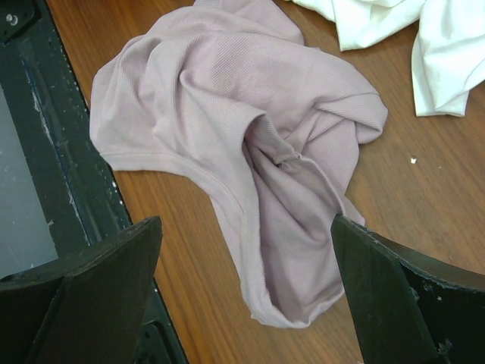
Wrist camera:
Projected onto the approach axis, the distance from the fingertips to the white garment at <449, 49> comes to 13.5 centimeters.
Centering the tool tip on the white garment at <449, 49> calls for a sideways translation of 14.9 centimeters to the right.
